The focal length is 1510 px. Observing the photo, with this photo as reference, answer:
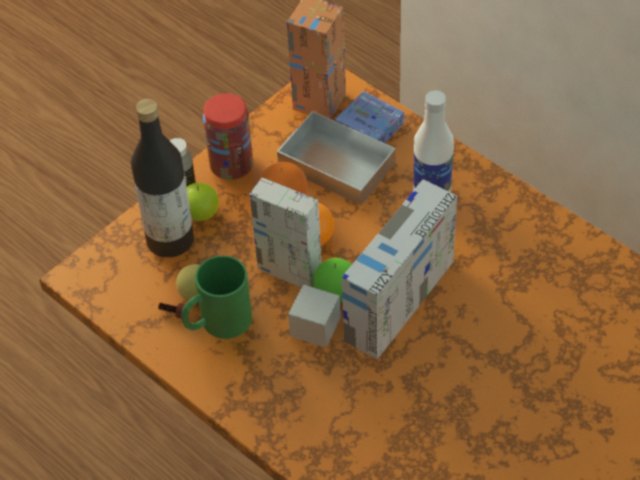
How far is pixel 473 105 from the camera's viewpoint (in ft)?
9.16

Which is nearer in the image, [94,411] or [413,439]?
[413,439]

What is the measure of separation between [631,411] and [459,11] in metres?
0.83

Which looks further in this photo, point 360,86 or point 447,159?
point 360,86

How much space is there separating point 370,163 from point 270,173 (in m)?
0.19

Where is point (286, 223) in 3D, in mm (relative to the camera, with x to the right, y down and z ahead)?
(-49, -24, 2208)

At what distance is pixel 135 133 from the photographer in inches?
149.65

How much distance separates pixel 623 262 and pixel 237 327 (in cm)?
60.2

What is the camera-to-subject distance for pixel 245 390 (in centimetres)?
220.4

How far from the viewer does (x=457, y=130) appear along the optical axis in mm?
2878

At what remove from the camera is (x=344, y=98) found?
2.56 metres

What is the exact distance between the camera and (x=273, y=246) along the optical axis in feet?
7.45

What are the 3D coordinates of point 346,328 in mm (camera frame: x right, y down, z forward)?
(39, 130, 2219)

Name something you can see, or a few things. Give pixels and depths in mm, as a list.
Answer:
- bottle (434, 145): 2284 mm
- jar (228, 136): 2370 mm

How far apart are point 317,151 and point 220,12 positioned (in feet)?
5.48

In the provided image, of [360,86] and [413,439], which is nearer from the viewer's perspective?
[413,439]

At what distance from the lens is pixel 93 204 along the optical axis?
3.66 m

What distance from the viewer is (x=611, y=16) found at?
7.811 ft
